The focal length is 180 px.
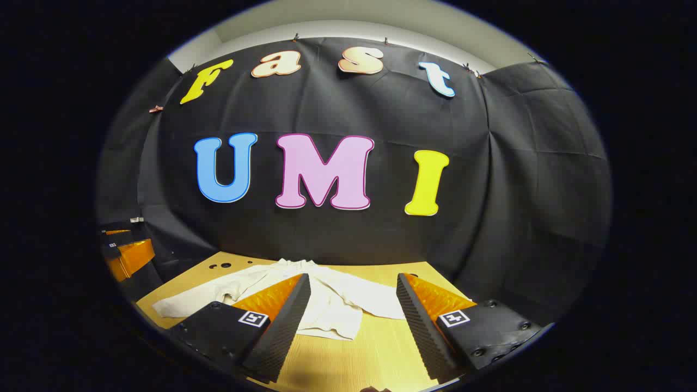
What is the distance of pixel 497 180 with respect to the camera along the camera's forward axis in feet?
2.105

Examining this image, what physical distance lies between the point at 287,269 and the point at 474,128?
118.6 cm

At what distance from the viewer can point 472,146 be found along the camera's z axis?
0.671m

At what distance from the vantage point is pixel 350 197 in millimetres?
650

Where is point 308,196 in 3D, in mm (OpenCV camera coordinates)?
(-155, -18, 639)

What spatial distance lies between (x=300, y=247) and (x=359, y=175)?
433mm

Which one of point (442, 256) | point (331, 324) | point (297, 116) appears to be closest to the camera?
point (331, 324)

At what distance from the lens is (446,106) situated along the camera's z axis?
0.629 m

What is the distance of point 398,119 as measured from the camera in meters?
0.625

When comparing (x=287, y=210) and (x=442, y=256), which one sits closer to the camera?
(x=287, y=210)

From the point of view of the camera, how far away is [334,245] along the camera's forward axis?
2.386 ft

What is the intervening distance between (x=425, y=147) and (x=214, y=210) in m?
0.960

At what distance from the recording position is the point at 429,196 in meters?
0.684

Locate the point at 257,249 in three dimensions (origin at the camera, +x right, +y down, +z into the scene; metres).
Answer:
(-0.426, 0.258, 0.701)

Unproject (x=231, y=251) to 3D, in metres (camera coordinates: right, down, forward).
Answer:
(-0.579, 0.282, 0.681)

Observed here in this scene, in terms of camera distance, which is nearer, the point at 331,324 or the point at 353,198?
the point at 331,324

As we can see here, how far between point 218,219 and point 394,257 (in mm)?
833

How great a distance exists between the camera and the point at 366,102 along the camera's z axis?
0.601m

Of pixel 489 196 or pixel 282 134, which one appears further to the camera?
pixel 489 196

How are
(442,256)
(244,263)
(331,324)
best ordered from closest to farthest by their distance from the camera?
(331,324), (244,263), (442,256)

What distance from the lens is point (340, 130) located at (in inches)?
24.06

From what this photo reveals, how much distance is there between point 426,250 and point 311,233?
0.544 metres

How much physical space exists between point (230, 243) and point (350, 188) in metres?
0.623
